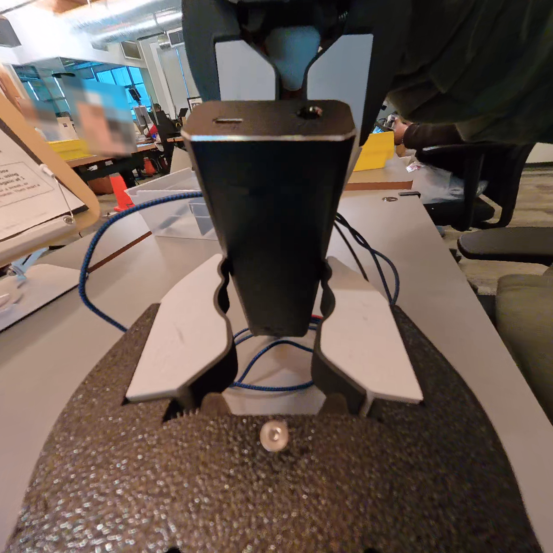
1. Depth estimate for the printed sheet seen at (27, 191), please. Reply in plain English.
The printed sheet seen at (27, 191) lies at roughly 311 millimeters from the camera.
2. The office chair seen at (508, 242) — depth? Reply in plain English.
The estimated depth of the office chair seen at (508, 242) from the camera is 375 millimeters.
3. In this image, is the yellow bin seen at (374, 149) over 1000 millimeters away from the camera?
No
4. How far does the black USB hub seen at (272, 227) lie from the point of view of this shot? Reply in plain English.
The distance from the camera to the black USB hub seen at (272, 227) is 94 millimeters.
